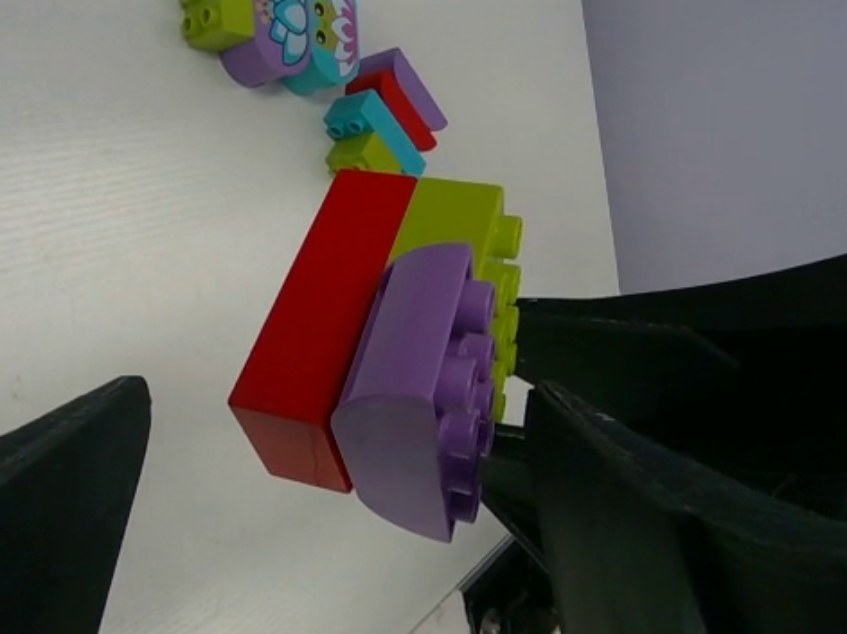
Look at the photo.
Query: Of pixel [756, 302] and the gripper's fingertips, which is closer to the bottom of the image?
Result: The gripper's fingertips.
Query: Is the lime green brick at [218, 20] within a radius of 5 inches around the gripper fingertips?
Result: no
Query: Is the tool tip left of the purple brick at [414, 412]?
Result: yes
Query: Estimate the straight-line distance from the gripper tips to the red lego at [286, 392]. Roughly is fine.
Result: 0.03 metres.
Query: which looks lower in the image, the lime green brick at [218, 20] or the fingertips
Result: The fingertips.
